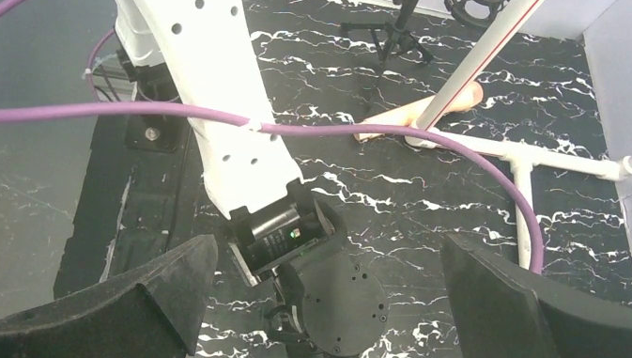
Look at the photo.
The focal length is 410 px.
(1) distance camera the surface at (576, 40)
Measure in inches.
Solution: 32.2 inches
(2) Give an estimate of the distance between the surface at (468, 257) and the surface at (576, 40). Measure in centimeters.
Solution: 91.0 centimeters
